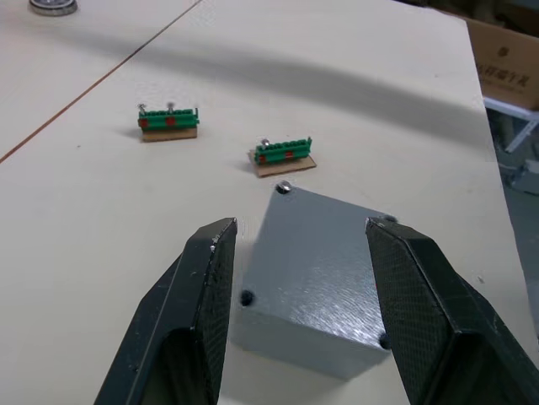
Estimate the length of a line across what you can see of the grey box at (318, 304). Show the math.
True size: about 8.7 cm
Edges: (301, 365), (348, 203)
Size in pixels = sqrt((348 - 301)^2 + (365 - 203)^2) = 169 px
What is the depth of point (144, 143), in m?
0.268
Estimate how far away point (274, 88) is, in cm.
34.2
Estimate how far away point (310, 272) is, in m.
0.150
